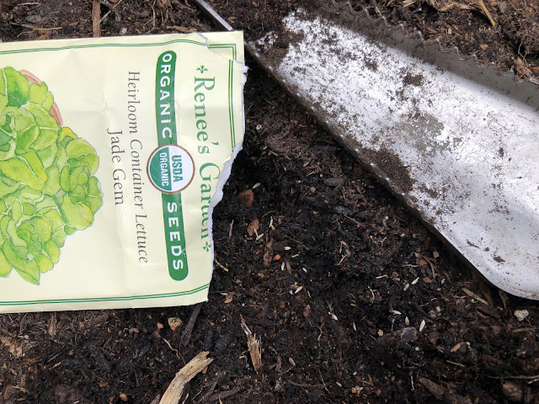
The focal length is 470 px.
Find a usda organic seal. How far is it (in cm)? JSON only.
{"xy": [170, 168], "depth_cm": 14.3}
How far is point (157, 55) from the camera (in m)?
0.145
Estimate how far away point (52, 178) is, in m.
0.147
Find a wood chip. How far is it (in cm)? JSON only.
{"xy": [253, 348], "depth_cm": 14.8}
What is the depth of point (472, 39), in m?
0.153
